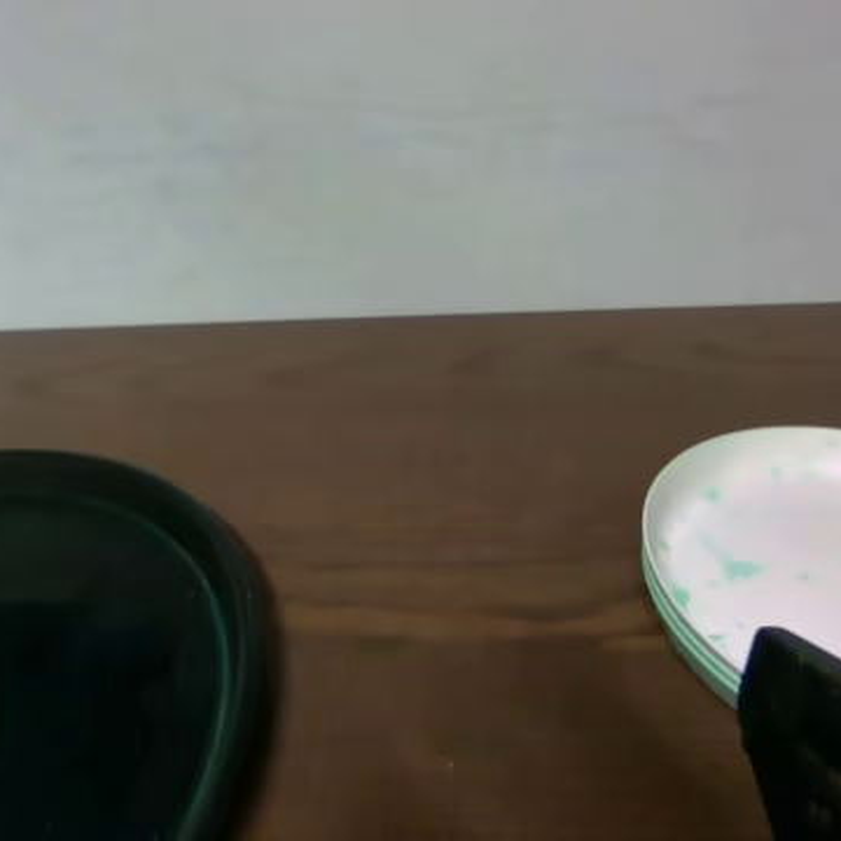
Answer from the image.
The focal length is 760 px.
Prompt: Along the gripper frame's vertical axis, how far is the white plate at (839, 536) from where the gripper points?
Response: Down by 11.4 cm

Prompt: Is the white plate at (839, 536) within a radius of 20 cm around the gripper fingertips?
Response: Nope

